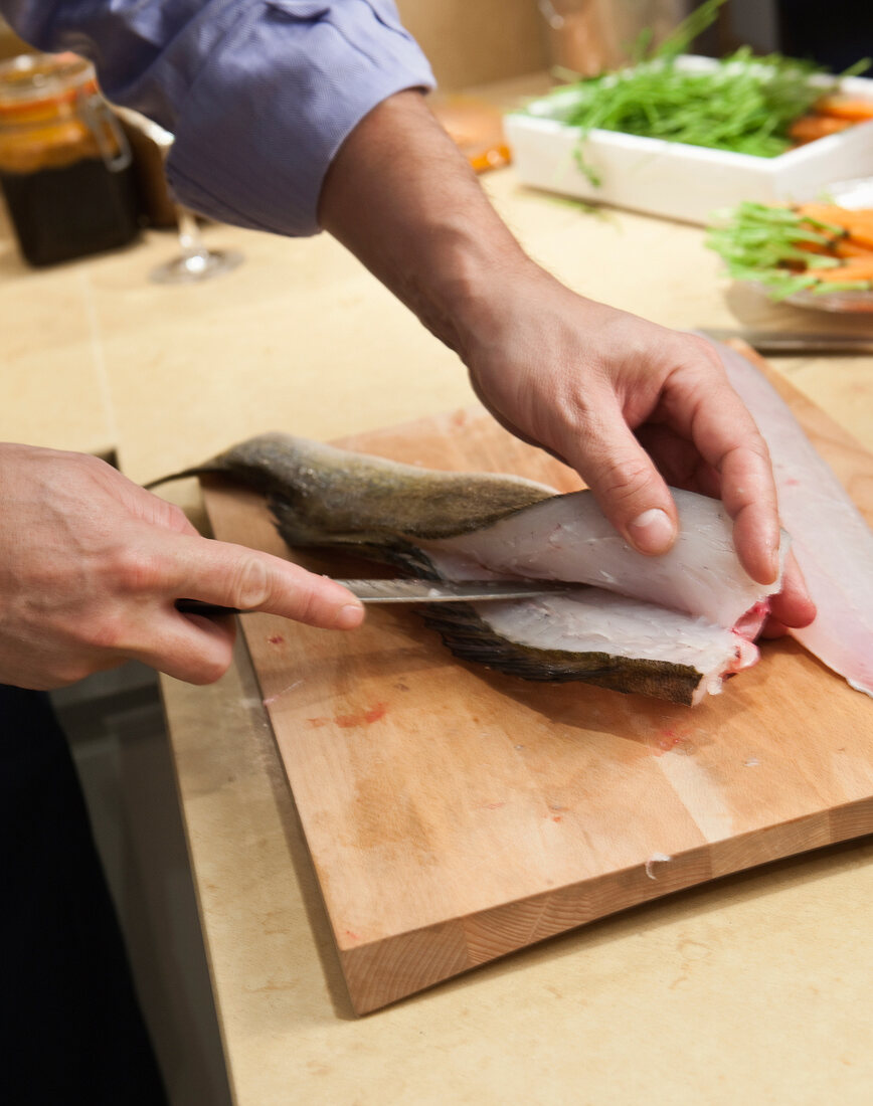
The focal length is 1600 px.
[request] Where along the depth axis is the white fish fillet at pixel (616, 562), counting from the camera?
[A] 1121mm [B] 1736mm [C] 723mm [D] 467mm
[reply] C
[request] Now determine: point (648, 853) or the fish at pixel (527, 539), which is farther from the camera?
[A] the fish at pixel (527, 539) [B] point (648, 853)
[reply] A
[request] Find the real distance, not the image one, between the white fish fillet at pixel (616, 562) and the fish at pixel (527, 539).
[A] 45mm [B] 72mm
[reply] A
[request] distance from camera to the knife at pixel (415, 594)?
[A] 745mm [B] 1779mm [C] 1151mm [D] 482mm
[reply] A
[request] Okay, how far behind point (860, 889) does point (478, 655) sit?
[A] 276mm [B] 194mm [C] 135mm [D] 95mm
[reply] D
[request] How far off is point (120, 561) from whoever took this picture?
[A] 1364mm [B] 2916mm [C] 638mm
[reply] C
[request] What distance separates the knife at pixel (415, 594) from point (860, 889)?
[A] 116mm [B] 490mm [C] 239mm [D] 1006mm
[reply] C
